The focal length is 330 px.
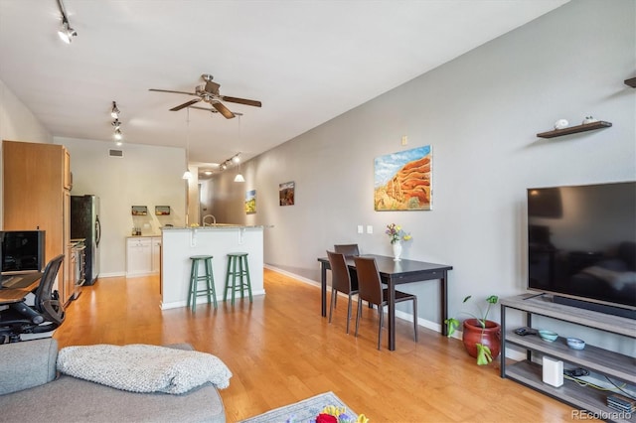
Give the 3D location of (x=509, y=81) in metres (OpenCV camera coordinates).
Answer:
(1.77, -1.20, 3.03)

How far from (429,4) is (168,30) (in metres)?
2.23

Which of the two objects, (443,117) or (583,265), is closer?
(583,265)

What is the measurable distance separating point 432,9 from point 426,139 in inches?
58.1

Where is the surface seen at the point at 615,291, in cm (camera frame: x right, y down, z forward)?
(198, 53, 219)

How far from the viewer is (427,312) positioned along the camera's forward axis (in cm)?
383

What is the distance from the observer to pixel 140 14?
2.67 metres

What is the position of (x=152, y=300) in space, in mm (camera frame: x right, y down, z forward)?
(-2602, 1399, 5156)

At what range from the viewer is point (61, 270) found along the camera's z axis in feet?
14.8

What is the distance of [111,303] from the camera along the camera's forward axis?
4984mm

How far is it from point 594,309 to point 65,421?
3110mm

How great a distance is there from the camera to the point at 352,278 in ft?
13.8

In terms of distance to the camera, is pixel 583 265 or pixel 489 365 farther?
pixel 489 365

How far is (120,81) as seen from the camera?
156 inches

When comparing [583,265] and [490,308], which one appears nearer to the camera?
[583,265]

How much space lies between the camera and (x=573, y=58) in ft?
8.49

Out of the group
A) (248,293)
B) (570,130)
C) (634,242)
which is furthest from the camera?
(248,293)

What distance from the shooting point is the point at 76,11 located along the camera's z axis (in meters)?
2.62

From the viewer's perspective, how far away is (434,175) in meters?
3.76

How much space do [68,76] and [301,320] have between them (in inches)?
157

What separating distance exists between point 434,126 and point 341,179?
193 centimetres

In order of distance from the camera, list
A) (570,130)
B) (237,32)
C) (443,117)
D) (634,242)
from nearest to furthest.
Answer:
(634,242), (570,130), (237,32), (443,117)

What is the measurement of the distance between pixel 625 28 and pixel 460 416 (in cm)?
291
